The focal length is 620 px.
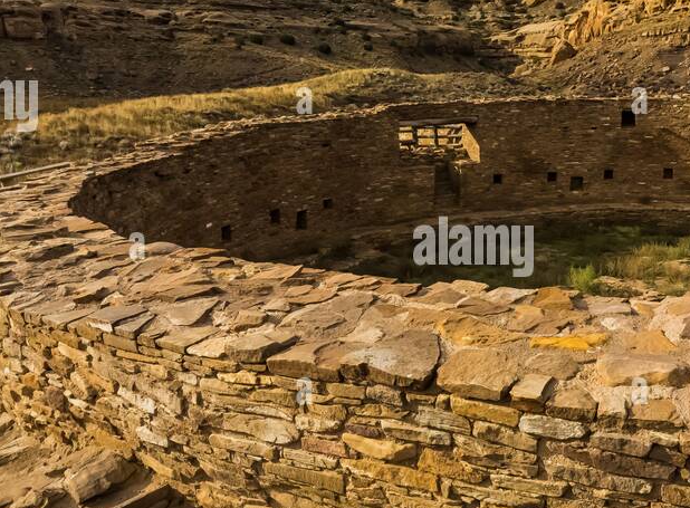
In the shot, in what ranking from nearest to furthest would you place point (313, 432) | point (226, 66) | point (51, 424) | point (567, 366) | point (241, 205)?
point (567, 366), point (313, 432), point (51, 424), point (241, 205), point (226, 66)

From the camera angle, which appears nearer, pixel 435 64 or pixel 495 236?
pixel 495 236

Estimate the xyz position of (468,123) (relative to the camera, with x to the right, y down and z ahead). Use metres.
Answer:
(3.04, -3.11, 14.72)

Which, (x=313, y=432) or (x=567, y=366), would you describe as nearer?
(x=567, y=366)

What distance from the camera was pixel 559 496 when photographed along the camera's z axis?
2540 millimetres

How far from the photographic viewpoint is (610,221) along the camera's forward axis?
14518 millimetres

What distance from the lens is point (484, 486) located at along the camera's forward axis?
275 centimetres

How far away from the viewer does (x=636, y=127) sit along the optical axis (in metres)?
14.4

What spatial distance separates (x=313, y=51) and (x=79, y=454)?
35.4 metres

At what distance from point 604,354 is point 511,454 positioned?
68cm

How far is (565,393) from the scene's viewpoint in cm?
251

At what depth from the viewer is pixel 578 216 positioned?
48.2 feet

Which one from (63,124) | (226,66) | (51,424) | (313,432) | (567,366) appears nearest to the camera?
(567,366)

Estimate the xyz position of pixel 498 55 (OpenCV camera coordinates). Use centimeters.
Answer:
(1017, -1284, 3983)

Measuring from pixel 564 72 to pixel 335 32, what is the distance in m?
16.2

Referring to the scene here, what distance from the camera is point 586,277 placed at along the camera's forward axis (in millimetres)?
10331

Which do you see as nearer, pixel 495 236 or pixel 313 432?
pixel 313 432

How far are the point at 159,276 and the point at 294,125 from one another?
8.39 metres

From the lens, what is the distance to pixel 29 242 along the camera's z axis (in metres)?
6.43

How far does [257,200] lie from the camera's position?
12367 mm

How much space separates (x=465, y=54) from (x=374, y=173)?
29047 millimetres

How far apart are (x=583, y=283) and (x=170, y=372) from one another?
8286 mm

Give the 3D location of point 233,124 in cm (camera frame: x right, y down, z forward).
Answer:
(-203, -253, 1323)
